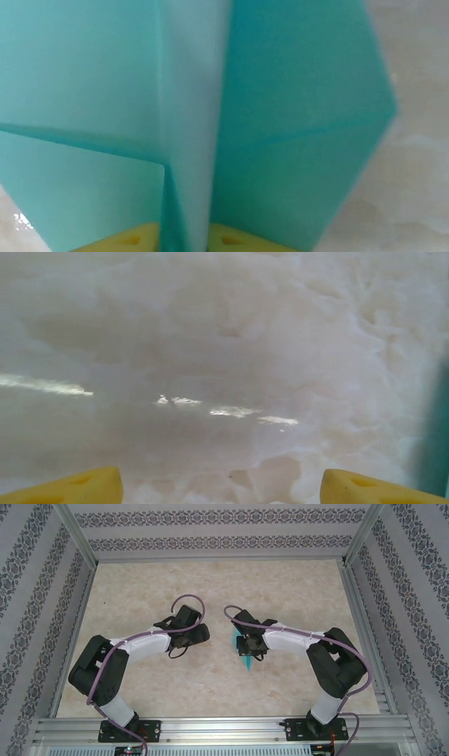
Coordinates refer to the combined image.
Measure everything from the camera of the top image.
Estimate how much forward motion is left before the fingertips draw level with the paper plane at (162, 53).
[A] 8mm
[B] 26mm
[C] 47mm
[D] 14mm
[B] 26mm

